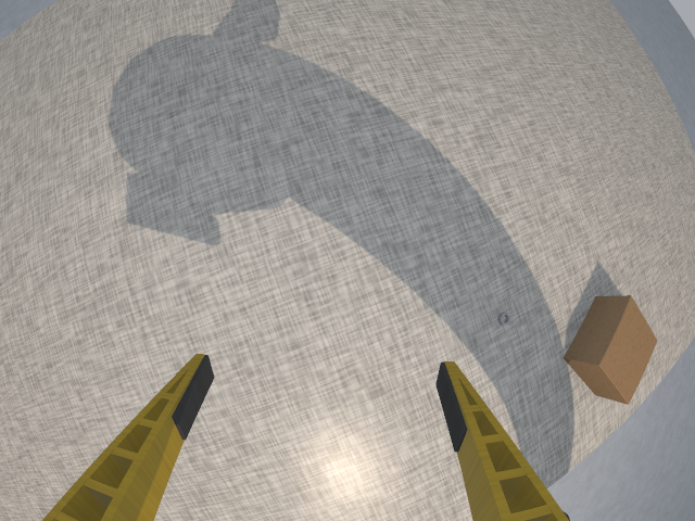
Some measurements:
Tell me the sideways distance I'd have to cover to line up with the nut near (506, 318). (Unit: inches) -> right by 5.6
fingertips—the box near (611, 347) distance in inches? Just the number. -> 9.9
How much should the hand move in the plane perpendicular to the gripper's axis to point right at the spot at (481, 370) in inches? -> right by 4.7, down by 3.3
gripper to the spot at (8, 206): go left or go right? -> left
